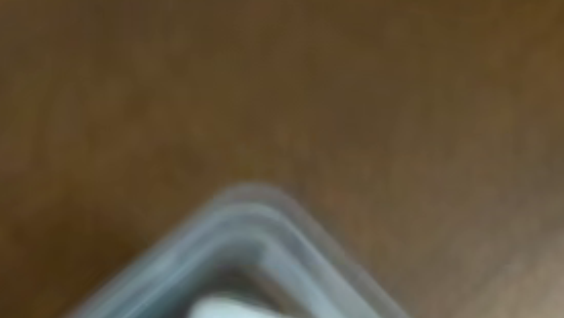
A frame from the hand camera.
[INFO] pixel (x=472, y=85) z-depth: 14.2 in
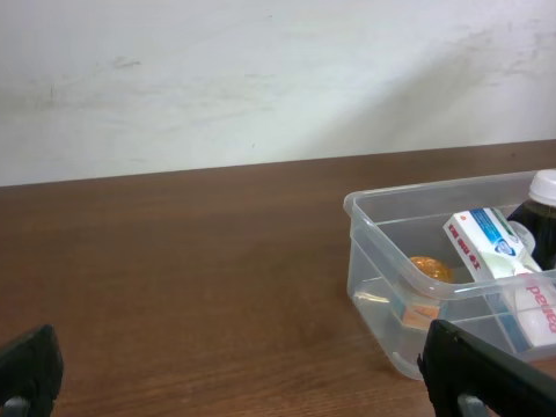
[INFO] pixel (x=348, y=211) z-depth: 12.8 in
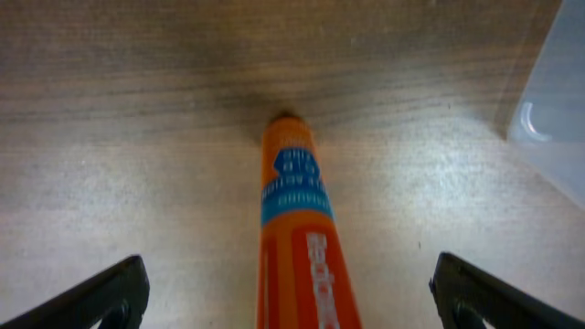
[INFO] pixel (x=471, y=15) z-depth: 5.2 in
